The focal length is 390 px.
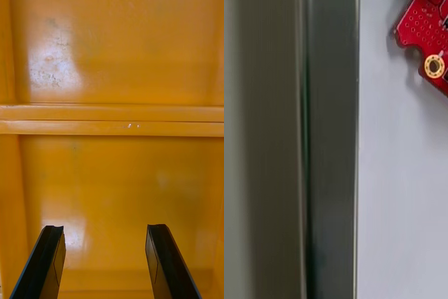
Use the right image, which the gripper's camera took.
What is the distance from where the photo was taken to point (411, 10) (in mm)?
113

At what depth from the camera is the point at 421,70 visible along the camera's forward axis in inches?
4.60

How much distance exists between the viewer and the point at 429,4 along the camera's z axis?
0.115m

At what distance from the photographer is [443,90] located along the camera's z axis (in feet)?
0.396
